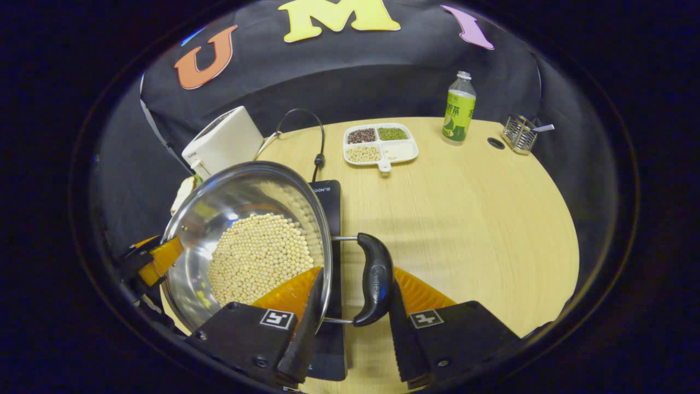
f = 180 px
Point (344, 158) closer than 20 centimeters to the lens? No.
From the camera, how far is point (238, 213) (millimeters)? 224 millimeters.
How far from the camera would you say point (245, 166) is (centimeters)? 19.6 centimeters.
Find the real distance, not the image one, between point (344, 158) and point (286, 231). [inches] 9.1 inches.
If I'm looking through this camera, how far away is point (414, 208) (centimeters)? 27.5 centimeters.
